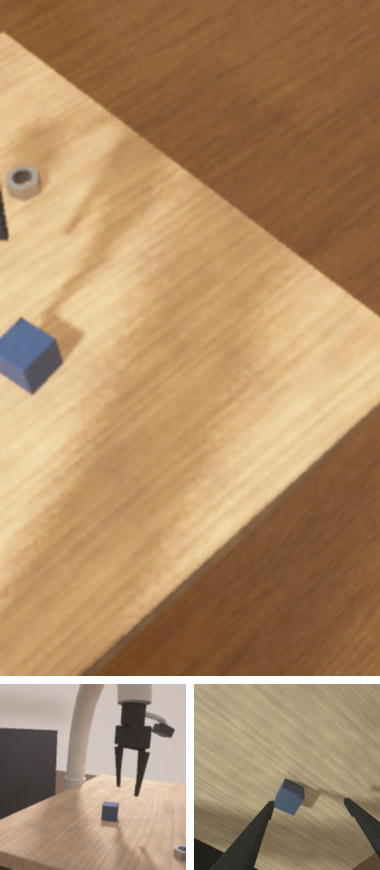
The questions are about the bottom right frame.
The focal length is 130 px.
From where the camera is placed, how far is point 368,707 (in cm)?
18.6

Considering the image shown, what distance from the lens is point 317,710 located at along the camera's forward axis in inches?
7.64

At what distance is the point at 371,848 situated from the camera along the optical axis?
285mm

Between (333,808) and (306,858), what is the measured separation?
153 mm

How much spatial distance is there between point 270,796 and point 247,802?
0.049 meters

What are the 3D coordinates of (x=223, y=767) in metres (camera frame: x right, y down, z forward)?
(-0.115, -0.018, 0.241)

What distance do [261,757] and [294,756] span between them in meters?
0.057

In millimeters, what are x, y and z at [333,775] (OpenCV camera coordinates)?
(86, -3, 229)

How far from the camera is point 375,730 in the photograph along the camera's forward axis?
0.196 metres

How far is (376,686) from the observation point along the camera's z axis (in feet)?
0.576

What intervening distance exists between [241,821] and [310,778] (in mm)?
177

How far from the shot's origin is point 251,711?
0.668 feet

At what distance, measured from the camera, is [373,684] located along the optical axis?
175 mm

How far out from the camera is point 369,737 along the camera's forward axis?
20.1 centimetres

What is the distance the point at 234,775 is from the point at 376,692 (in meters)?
0.269

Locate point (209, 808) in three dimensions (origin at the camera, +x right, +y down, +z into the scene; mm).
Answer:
(-158, 66, 277)

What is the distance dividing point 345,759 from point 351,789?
6.3 centimetres

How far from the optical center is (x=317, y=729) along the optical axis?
0.204 meters
